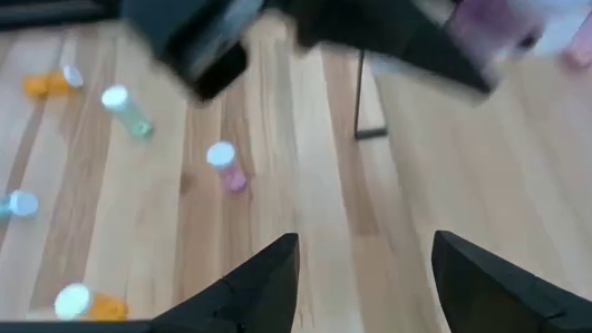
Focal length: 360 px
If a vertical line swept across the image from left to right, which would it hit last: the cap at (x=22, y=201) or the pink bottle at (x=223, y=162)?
The pink bottle
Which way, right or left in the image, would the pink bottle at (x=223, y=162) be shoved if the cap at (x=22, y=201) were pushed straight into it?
Right
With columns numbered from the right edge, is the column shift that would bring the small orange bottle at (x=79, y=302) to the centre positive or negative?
Negative
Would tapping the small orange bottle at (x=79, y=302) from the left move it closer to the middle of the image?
Yes
